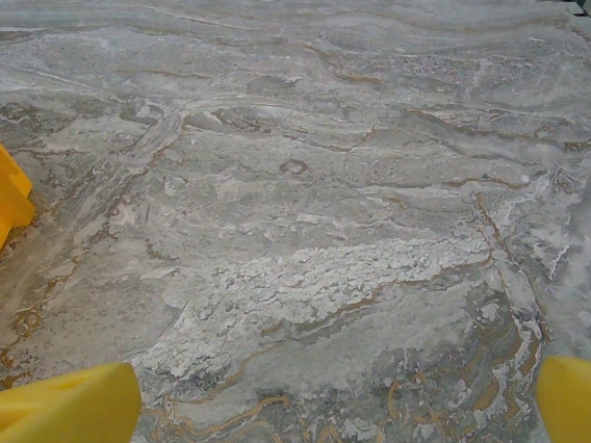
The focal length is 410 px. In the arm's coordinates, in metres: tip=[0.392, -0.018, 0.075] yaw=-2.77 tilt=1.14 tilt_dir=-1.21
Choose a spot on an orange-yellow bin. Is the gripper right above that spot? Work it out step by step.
Orange-yellow bin: pixel (10, 200)
Where the gripper would land: (335, 440)
Error right in the picture ≈ -0.144 m
Error up in the picture ≈ 0.094 m
Picture right, in the arm's axes = (cos(yaw), sin(yaw)) = (cos(-2.77), sin(-2.77)) = (-0.932, -0.363)
Picture up, in the arm's axes = (-sin(yaw), cos(yaw)) = (0.363, -0.932)
Move = error right × picture right + error up × picture up = -0.144 × (-0.932, -0.363) + 0.094 × (0.363, -0.932) = (0.168, -0.035) m
Goal = tip + move = (0.392, -0.018) + (0.168, -0.035) = (0.560, -0.053) m
Distance to move = √(0.168² + (-0.035)²) = 0.172 m
Lined up (within 0.02 m)? 0.172 ≥ 0.02, so no
